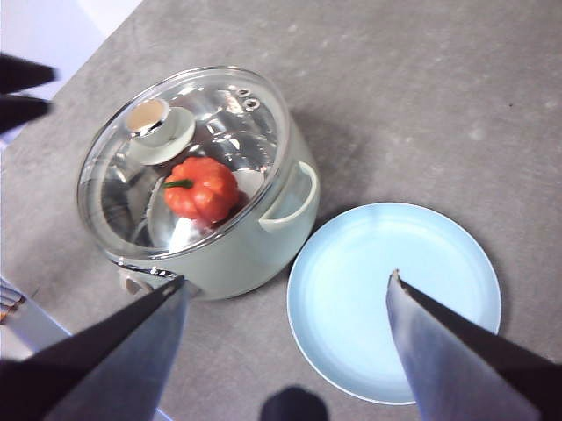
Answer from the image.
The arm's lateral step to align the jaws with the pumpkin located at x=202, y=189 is 0.088 m to the left.
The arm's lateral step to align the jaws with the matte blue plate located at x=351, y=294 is 0.068 m to the right.
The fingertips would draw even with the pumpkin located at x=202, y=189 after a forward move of 0.276 m.
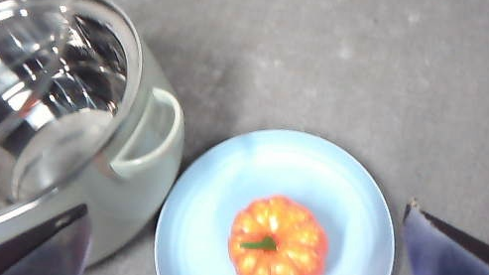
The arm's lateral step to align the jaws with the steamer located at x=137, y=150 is 0.084 m to the left.
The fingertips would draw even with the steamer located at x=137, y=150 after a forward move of 0.193 m.
